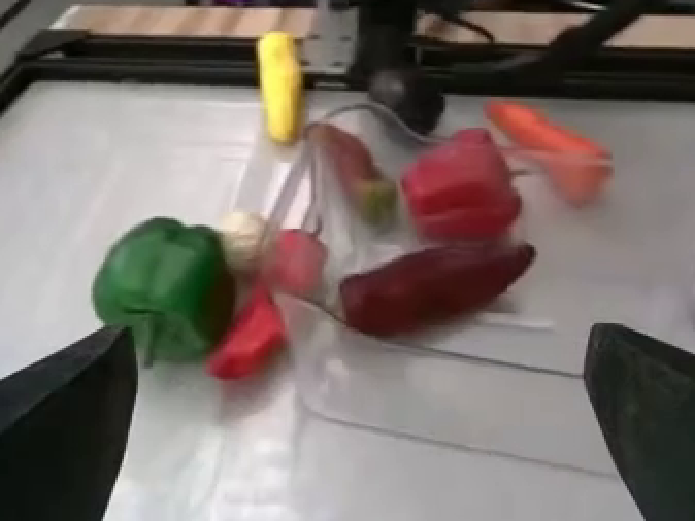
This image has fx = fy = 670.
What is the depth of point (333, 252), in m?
0.471
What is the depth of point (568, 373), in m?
0.383
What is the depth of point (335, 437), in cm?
36.3
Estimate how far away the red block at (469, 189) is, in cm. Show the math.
True span ≈ 7.2 cm
Edges: (410, 219), (508, 170)
Span in pixels = sqrt((508 - 410)^2 + (219 - 170)^2) = 110 px
Distance from the camera = focal length * true span / span in pixels = 670 * 7.2 / 110 = 43.9 cm
